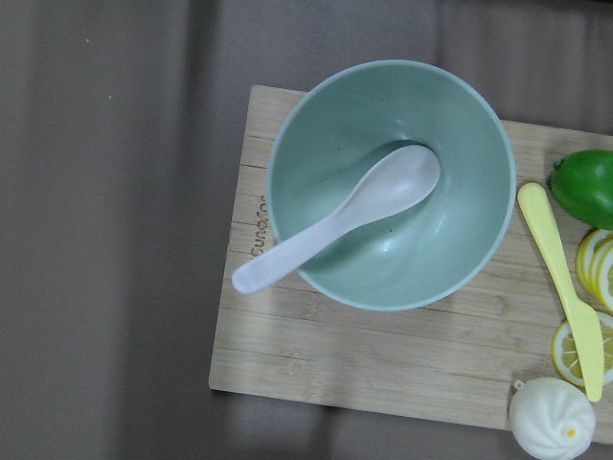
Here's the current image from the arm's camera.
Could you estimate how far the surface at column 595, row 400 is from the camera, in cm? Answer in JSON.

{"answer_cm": 33.5}

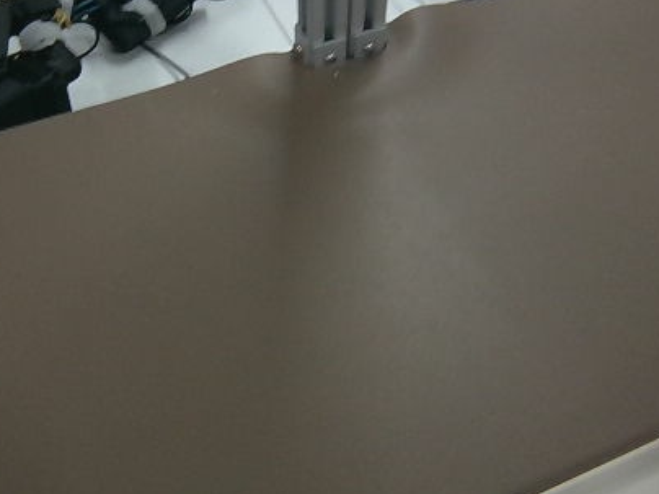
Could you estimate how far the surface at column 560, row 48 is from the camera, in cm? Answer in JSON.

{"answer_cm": 61.4}

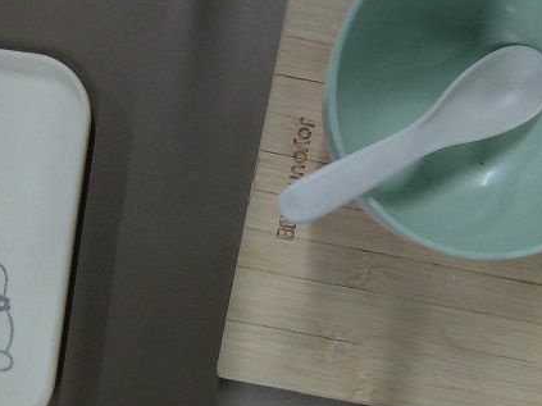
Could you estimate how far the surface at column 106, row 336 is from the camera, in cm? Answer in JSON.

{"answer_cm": 35.1}

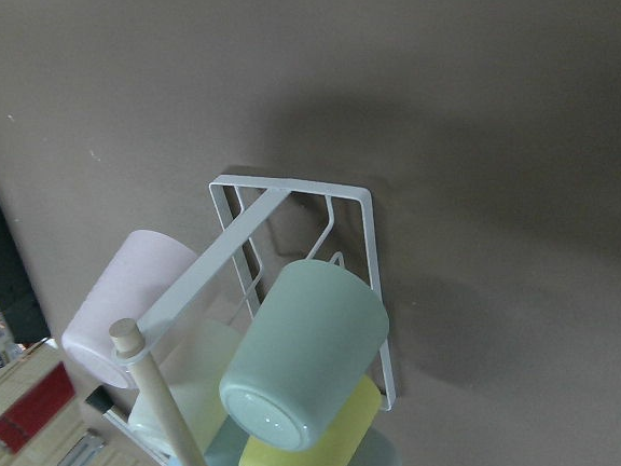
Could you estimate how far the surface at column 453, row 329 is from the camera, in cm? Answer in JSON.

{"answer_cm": 37.9}

